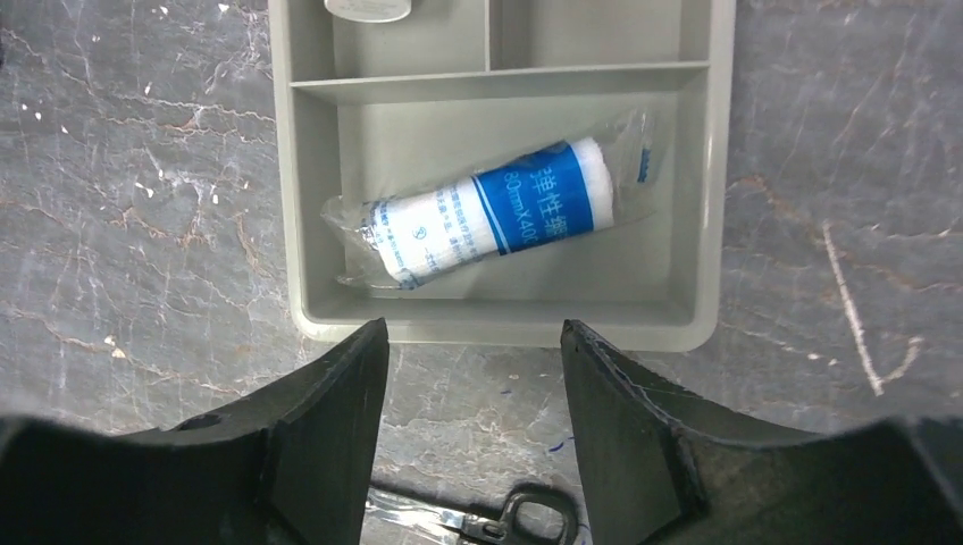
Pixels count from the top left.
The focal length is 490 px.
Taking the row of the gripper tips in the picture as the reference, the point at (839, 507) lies below it.
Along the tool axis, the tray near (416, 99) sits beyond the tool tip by 0.087 meters.
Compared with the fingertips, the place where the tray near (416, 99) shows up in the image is higher.
